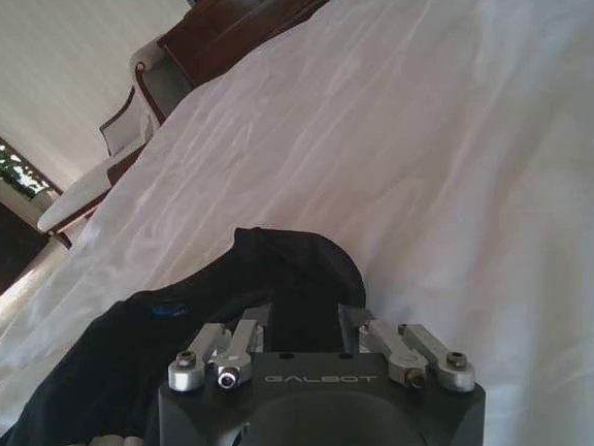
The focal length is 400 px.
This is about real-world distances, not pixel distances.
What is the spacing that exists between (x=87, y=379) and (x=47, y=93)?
3906 millimetres

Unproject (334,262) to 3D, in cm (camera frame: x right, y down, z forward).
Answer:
(2.8, 2.9, 30.0)

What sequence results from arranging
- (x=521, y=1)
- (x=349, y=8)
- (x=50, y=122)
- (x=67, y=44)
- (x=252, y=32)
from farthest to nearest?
(x=50, y=122) → (x=67, y=44) → (x=252, y=32) → (x=349, y=8) → (x=521, y=1)

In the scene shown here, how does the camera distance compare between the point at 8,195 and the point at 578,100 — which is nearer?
the point at 578,100

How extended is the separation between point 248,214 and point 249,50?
8.415 feet

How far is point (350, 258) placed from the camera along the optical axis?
29.9 centimetres

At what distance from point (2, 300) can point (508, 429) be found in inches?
178.79

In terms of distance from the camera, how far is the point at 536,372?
190 mm

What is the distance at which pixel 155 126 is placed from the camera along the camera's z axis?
2856mm

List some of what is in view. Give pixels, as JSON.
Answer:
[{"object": "black shirt", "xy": [168, 355]}]

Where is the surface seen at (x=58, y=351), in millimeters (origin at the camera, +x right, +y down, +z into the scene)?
(-306, 165, 506)

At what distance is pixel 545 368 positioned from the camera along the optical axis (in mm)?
189

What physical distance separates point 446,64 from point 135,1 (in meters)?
3.273

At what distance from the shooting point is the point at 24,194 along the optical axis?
4710mm

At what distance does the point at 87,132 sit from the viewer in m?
3.635

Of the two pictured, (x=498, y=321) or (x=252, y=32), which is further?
(x=252, y=32)

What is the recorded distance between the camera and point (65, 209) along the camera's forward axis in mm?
3258

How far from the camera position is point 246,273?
1.200 ft
